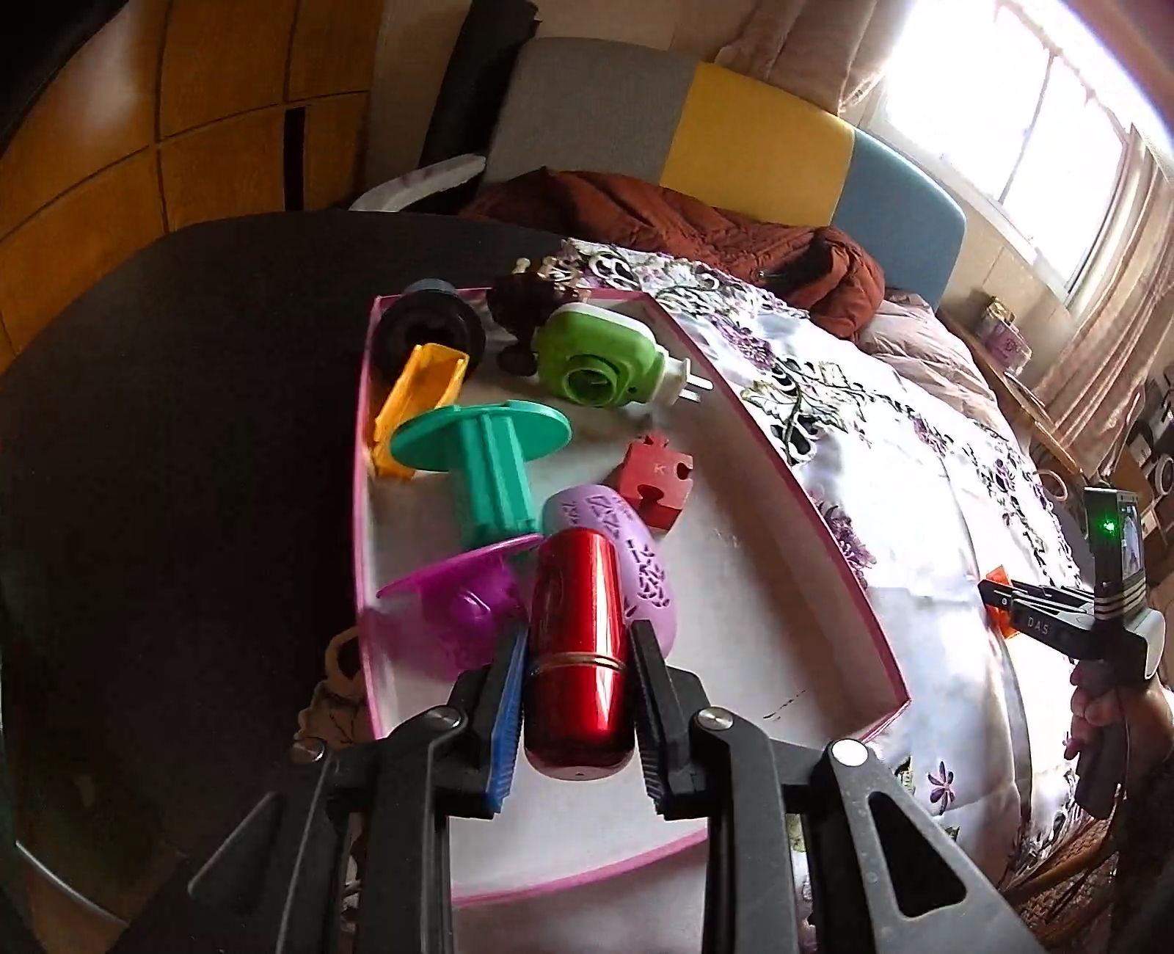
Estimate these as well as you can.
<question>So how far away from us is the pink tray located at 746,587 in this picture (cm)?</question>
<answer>19.2cm.</answer>
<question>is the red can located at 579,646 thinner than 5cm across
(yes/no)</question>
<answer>Yes.</answer>
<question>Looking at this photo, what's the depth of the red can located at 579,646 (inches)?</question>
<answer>4.0in.</answer>
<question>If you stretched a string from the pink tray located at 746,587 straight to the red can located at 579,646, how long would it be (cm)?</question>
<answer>11.8cm.</answer>
